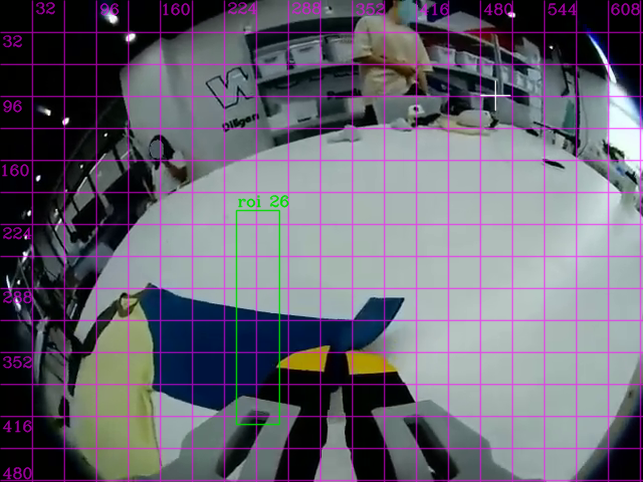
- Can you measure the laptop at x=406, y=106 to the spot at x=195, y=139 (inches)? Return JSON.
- {"result_in": 93.2}
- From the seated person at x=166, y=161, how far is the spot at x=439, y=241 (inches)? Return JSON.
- {"result_in": 93.8}
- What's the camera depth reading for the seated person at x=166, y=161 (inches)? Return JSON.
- {"result_in": 58.9}
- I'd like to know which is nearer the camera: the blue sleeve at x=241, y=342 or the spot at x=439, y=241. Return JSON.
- {"result": "blue sleeve at x=241, y=342"}
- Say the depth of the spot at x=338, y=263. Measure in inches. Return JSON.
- {"result_in": 10.0}
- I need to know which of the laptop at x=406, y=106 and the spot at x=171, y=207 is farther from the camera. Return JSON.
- {"result": "laptop at x=406, y=106"}
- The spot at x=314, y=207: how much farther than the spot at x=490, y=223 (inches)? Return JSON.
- {"result_in": 4.4}
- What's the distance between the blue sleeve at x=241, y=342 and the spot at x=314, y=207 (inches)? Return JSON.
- {"result_in": 9.8}
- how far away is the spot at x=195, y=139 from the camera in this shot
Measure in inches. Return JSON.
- {"result_in": 74.5}
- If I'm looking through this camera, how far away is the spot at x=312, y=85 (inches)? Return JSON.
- {"result_in": 74.0}
